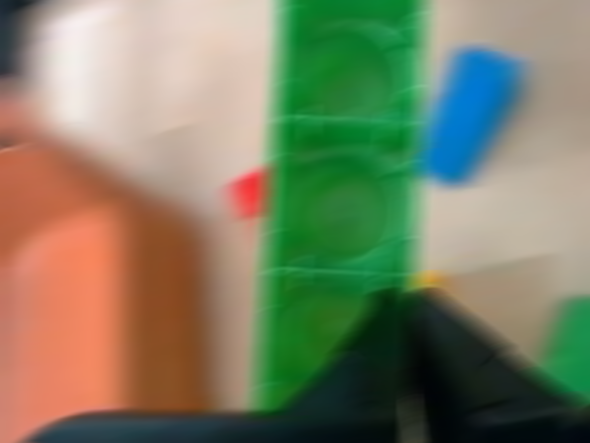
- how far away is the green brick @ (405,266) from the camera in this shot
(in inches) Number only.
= 4.2
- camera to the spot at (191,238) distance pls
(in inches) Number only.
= 11.4
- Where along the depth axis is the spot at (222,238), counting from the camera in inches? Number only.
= 11.6
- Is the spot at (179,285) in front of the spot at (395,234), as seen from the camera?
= no
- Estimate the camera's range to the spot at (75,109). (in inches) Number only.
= 14.8
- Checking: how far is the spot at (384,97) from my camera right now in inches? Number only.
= 4.7
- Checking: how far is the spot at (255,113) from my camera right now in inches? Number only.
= 12.0
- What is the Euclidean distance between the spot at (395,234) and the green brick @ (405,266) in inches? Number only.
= 0.3
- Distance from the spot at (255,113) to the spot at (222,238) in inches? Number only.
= 3.1
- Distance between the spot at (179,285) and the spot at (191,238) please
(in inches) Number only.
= 1.5
